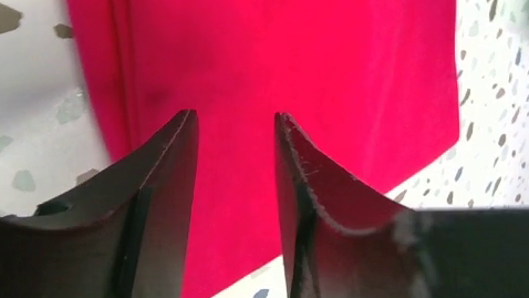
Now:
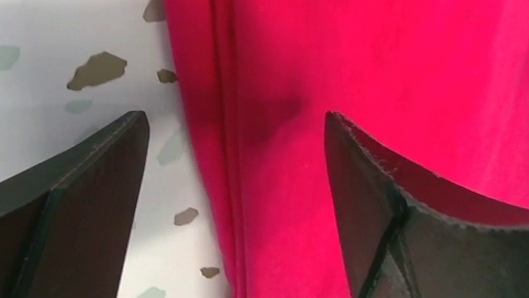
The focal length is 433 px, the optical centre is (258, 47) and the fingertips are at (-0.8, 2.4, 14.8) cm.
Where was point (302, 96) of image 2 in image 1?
[195, 47]
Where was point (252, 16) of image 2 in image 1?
out of view
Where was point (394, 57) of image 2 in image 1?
[281, 15]
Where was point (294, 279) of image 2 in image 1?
[205, 241]
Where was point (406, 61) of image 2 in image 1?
[292, 20]
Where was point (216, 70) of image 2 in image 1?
[112, 26]
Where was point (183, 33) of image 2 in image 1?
out of view
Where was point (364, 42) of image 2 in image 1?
out of view
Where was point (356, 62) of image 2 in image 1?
[246, 18]
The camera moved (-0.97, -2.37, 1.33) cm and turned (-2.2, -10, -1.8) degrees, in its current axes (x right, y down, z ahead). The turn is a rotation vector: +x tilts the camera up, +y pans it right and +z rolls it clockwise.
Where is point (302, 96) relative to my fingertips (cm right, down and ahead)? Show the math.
Match in image 1: (195, 47)
Lens distortion: small
Without the rotation = (195, 47) rotated by (2.2, 10, 1.8) degrees = (271, 30)
Shift in y = 30 − 96 = -66 px
Pixels from centre = 30 − 47 = -17 px
Depth = (focal length × move down − pixels from centre × move ahead) / shift = (433 × (-2.37) − (-17) × 1.33) / (-66) = (-1026.21 − (-22.61)) / (-66) = -1003.6 / (-66) = 15.2 cm
Right of the camera = (x − centre x) × depth / focal length = (302 − 258) × 15.2 / 433 = 1.5 cm
Down from the camera = (y − centre y) × depth / focal length = (96 − 47) × 15.2 / 433 = 1.7 cm
Offset = (right, down, depth) − fingertips = (1.5, 1.7, 15.2) − (-0.8, 2.4, 14.8) = (2.3, -0.7, 0.4) cm
Between the fingers? maybe
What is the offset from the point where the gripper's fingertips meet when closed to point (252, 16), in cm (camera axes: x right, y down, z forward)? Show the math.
Match in image 1: out of view, so can't triangulate
Estimated depth ≈ 13.5 cm
Right of the camera = (x − centre x) × depth / focal length = (252 − 258) × 13.5 / 433 = -0.2 cm
Down from the camera = (y − centre y) × depth / focal length = (16 − 47) × 13.5 / 433 = -1.0 cm
Offset = (right, down, depth) − fingertips = (-0.2, -1.0, 13.5) − (-0.8, 2.4, 14.8) = (0.6, -3.4, -1.3) cm
Between the fingers? no
